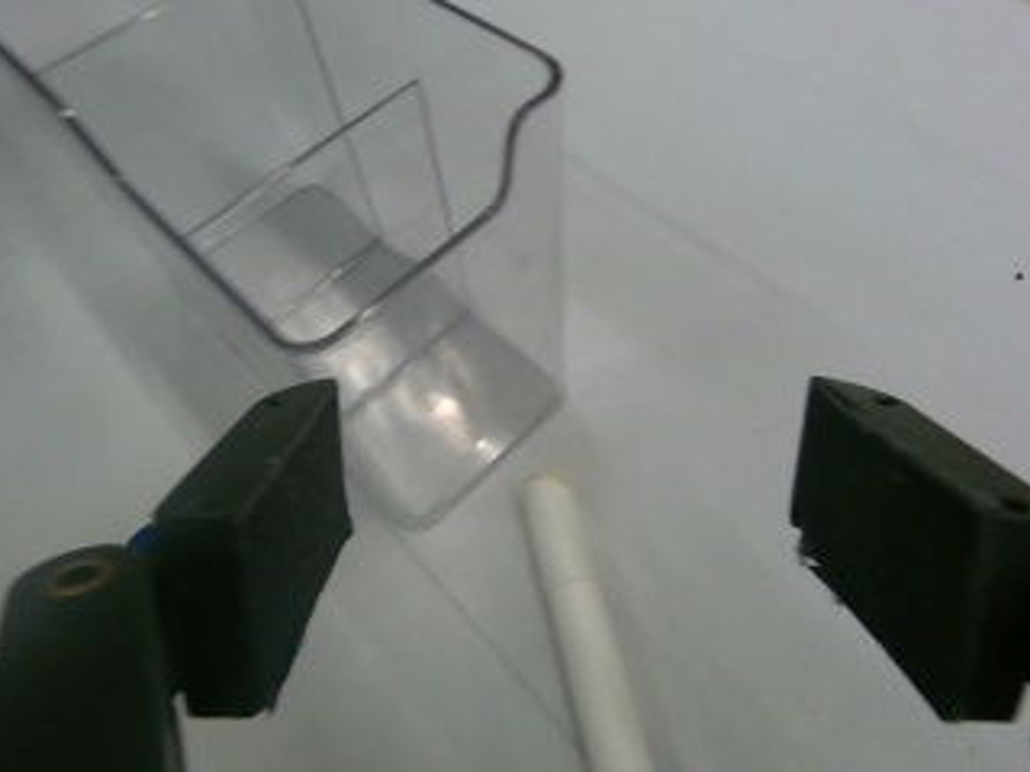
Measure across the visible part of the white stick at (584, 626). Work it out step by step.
Real size ≈ 1.2 cm
Edges: (558, 634), (608, 619)
Apparent size = √((608 - 558)² + (634 - 619)²) = 52 px
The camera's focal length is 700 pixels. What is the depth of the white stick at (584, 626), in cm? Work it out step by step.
Distance from the camera = focal length · real size / apparent size = 700 · 1.2 / 52 = 16.2 cm
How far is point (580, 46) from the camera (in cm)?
27.2
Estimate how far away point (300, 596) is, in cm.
7.9
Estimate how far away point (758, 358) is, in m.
0.196
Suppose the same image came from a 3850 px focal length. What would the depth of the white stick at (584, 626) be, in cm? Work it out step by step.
Distance from the camera = focal length · real size / apparent size = 3850 · 1.2 / 52 = 88.8 cm
